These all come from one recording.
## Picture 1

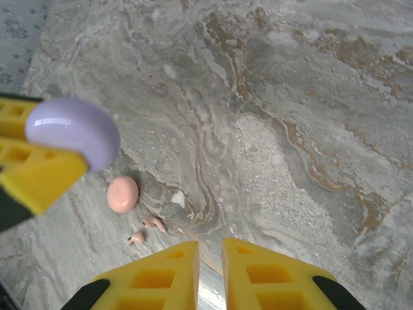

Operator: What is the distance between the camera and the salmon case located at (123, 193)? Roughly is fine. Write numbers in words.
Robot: Thirty-three centimetres
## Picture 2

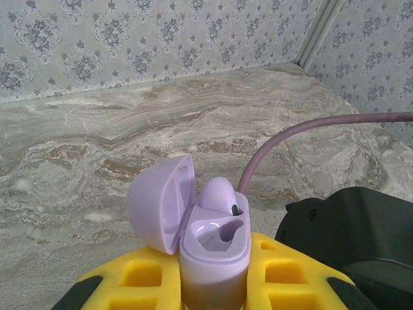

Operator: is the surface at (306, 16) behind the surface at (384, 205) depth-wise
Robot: Yes
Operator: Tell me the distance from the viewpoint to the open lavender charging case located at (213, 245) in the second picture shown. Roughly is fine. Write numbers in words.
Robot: Eight centimetres
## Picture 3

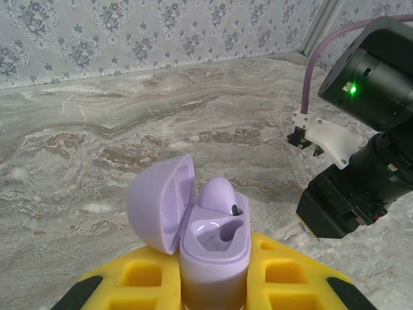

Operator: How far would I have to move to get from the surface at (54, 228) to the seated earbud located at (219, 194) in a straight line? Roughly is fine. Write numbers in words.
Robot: Twenty-eight centimetres
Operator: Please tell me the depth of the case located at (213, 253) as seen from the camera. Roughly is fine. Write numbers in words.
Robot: Seven centimetres
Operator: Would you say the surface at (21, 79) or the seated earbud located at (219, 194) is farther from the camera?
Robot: The surface at (21, 79)
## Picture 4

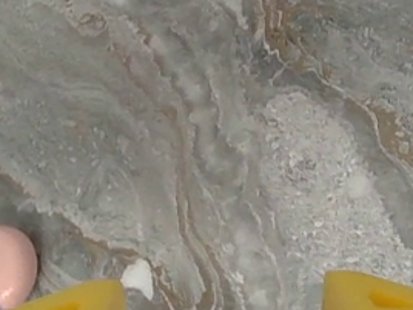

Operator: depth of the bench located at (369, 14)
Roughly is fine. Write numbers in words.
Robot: Thirty-one centimetres
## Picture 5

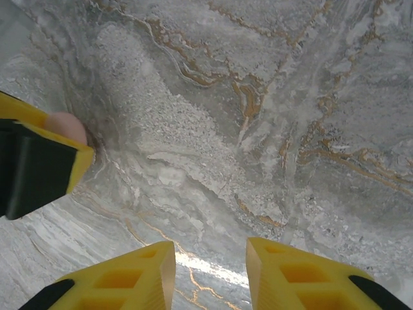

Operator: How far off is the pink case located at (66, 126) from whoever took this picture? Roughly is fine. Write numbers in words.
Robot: Twenty centimetres
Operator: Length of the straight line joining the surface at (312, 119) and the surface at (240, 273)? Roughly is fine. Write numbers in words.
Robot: Twelve centimetres
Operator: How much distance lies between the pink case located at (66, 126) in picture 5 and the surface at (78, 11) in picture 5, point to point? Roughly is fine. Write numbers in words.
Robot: Twelve centimetres
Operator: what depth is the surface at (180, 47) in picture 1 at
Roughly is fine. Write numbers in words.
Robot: Thirty-five centimetres
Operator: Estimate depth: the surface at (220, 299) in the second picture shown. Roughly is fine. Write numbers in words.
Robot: Seven centimetres
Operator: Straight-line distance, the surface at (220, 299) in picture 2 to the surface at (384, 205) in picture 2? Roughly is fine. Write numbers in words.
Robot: Nine centimetres
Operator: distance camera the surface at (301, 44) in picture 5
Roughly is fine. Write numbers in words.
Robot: Seventeen centimetres
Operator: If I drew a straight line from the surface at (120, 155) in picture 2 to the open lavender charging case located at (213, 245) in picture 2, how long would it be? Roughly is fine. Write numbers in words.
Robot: Thirty-five centimetres
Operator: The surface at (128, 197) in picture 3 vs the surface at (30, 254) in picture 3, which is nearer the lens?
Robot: The surface at (128, 197) in picture 3
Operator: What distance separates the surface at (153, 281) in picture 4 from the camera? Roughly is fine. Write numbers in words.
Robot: Thirty-three centimetres
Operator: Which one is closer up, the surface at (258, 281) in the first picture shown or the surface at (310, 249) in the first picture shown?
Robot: The surface at (258, 281) in the first picture shown
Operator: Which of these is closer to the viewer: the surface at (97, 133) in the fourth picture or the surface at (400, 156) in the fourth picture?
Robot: The surface at (400, 156) in the fourth picture
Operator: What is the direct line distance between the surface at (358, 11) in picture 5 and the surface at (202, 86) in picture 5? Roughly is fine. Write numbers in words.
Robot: Eleven centimetres
